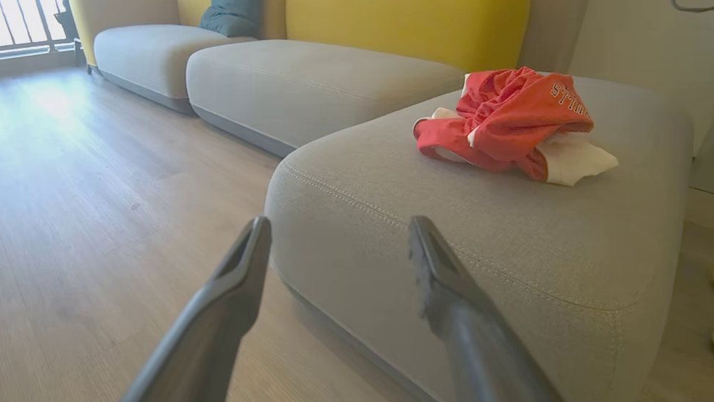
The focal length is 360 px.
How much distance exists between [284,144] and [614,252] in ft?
3.358

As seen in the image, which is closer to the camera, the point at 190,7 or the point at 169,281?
the point at 169,281

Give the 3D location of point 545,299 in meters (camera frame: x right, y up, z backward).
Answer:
(0.183, -0.096, -0.352)

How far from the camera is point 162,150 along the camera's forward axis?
4.615ft

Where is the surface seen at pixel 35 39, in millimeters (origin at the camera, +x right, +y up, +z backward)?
(-2482, 1242, -2544)

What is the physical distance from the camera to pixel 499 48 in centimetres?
126.6

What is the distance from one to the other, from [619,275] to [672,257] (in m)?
0.140

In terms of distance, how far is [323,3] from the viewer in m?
1.567

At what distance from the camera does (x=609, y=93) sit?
93.0cm

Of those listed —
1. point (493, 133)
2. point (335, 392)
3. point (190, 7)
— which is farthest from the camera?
point (190, 7)

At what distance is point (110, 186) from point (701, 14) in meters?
2.227

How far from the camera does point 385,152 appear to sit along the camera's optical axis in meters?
0.554

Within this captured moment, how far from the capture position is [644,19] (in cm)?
137.4

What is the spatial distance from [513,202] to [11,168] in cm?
167.6

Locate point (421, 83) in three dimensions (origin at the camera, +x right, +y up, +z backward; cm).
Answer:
(19.2, 35.1, -105.8)

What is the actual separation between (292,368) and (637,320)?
1.714 ft

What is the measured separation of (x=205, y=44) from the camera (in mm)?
1622

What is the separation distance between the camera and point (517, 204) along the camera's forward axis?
1.411ft

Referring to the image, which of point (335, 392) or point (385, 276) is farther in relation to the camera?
point (335, 392)

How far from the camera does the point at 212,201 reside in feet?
3.620

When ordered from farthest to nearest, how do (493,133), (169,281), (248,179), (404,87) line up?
(248,179) > (404,87) > (169,281) > (493,133)

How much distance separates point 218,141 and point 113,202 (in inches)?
20.82

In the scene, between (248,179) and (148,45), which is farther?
(148,45)
